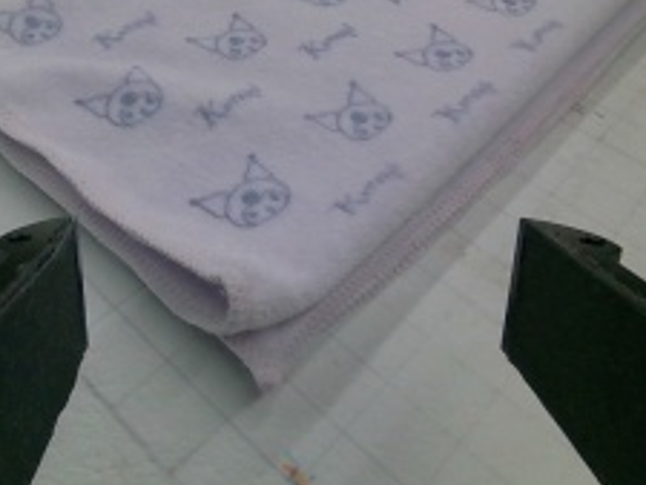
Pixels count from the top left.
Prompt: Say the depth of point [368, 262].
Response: 19.9 centimetres

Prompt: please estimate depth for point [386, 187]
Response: 20.2 centimetres

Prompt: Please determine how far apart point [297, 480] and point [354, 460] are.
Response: 1.6 centimetres

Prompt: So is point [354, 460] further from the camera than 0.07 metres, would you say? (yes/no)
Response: yes

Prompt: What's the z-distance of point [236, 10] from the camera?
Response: 24.9 centimetres

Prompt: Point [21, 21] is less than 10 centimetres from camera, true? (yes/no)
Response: no

